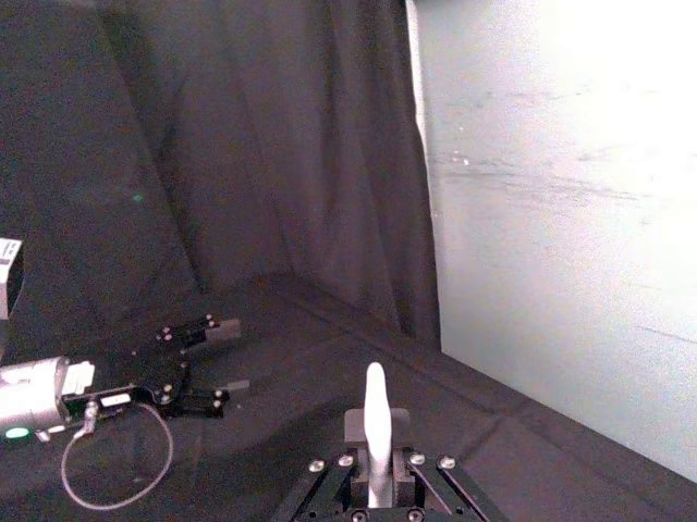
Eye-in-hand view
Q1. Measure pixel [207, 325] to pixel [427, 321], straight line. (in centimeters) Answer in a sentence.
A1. Taking depth into account, pixel [207, 325] and pixel [427, 321] are 63.3 centimeters apart.

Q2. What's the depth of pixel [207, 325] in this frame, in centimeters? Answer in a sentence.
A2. Relative to the camera, pixel [207, 325] sits at a depth of 42.9 centimeters.

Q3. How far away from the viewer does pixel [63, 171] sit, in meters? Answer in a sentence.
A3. Pixel [63, 171] lies at roughly 0.685 meters from the camera.

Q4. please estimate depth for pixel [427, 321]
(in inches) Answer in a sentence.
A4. The camera sees pixel [427, 321] at a depth of 38.2 inches.

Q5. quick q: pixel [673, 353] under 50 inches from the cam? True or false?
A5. true

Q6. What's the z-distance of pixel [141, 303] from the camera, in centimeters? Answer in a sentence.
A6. The estimated depth of pixel [141, 303] from the camera is 80.5 centimeters.

